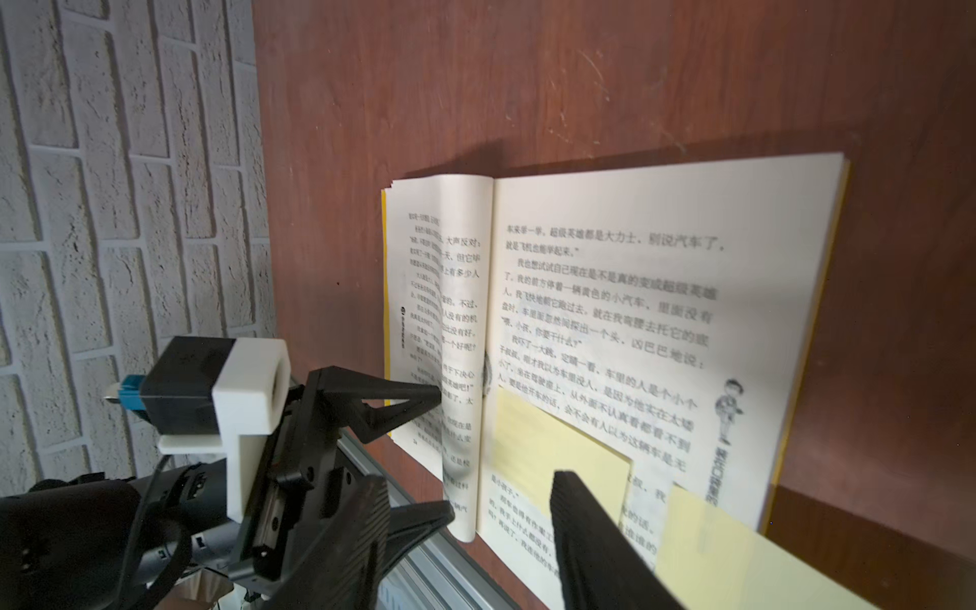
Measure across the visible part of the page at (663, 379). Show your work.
Actual span ≈ 13.1 cm
Endpoints: (491, 371), (794, 386)
Span in the image = √((794 - 491)² + (386 - 371)²) = 303 px
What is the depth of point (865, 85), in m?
0.096
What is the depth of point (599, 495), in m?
0.162
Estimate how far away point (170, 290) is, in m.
0.552
